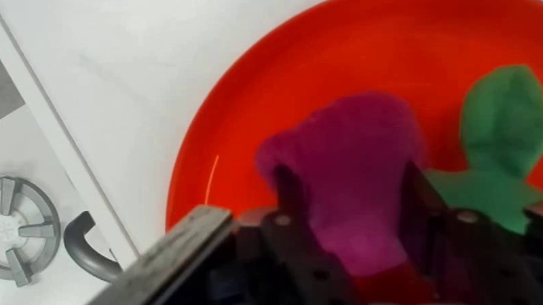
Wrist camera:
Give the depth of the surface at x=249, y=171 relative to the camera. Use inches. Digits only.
7.8
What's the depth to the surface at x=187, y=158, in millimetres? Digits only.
186
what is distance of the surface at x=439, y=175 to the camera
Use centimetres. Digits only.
16.9
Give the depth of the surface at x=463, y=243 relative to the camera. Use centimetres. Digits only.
11.8
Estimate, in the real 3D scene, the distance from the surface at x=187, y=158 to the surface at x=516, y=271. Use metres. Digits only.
0.119
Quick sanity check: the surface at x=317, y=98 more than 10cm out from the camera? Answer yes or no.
yes
